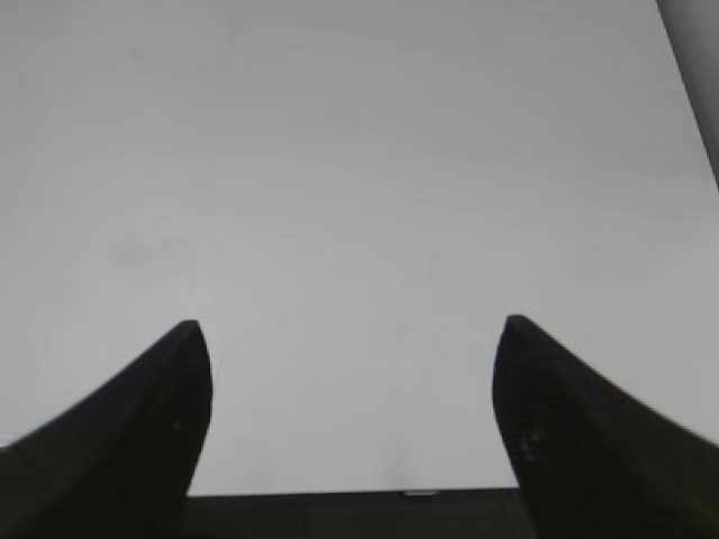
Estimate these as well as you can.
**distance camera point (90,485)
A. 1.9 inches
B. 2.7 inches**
B

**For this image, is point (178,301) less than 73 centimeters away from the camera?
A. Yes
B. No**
A

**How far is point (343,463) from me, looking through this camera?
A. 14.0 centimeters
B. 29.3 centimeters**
B

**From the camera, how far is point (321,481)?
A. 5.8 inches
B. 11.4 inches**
B

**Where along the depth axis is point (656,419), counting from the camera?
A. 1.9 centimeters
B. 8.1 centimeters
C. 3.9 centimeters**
B

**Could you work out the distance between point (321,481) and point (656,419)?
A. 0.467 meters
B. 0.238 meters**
B

